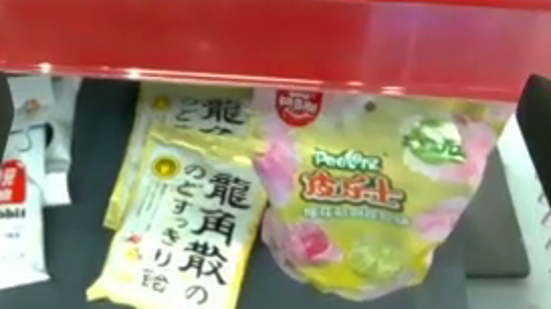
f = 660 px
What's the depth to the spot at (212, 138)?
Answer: The depth is 66.8 centimetres.
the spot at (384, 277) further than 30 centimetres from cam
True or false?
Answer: True.
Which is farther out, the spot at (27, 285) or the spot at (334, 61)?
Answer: The more distant is the spot at (27, 285).
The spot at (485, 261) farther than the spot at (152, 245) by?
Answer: Depth difference is 51.6 centimetres.
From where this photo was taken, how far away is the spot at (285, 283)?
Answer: About 61.8 centimetres.
